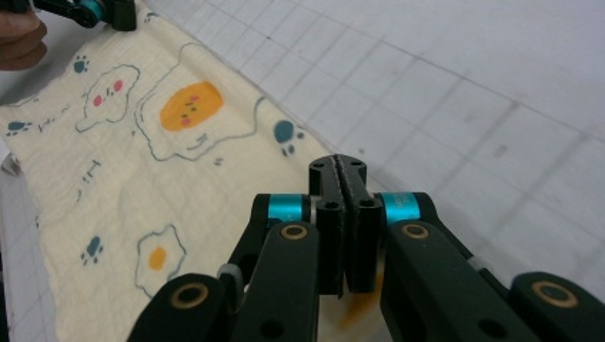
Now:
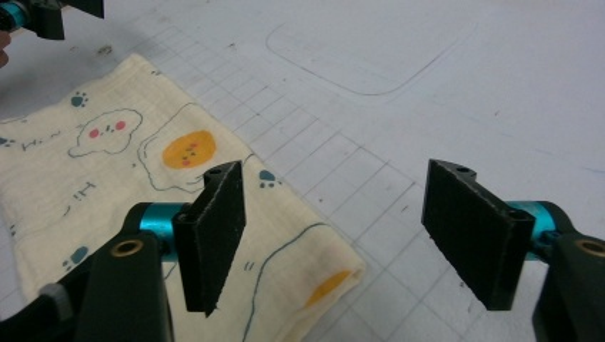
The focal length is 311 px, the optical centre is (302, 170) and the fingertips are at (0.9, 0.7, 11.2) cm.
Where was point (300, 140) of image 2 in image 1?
[326, 63]
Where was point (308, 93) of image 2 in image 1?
out of view
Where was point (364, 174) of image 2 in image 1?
[426, 100]
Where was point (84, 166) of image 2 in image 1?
[91, 140]
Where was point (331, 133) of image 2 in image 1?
[371, 44]
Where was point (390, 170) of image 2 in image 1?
[470, 87]
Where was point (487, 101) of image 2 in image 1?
out of view
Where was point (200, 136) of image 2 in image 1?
[202, 85]
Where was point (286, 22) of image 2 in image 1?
out of view
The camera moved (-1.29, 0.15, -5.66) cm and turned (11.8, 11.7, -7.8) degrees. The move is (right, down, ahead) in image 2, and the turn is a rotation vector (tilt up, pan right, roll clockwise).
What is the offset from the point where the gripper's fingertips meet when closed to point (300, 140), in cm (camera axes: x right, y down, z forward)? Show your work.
Same point in image 1: (326, 63)
Lens distortion: small
With the camera's turn undone = (326, 63) rotated by (-11.8, -11.7, 7.8) degrees = (272, 130)
Parallax in x = 272 - 300 = -28 px
Pixels from centre = 272 - 302 = -30 px
Depth = (focal length * move right - pixels from centre * move ahead) / parallax = (311 * (-1.29) - (-30) * (-5.66)) / (-28) = (-401.19 - 169.8) / (-28) = -570.99 / (-28) = 20.4 cm
Right of the camera = (x - centre x) * depth / focal length = (300 - 302) * 20.4 / 311 = -0.1 cm
Down from the camera = (y - centre y) * depth / focal length = (140 - 170) * 20.4 / 311 = -2.0 cm
Offset = (right, down, depth) - fingertips = (-0.1, -2.0, 20.4) - (0.9, 0.7, 11.2) = (-1.0, -2.7, 9.2) cm
Between the fingers? no
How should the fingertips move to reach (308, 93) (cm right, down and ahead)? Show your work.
Same point in image 1: out of view, so can't triangulate
Depth by eye ~ 22.7 cm
Right of the camera = (x - centre x) * depth / focal length = (308 - 302) * 22.7 / 311 = 0.4 cm
Down from the camera = (y - centre y) * depth / focal length = (93 - 170) * 22.7 / 311 = -5.6 cm
Offset = (right, down, depth) - fingertips = (0.4, -5.6, 22.7) - (0.9, 0.7, 11.2) = (-0.5, -6.3, 11.5) cm
Between the fingers? no
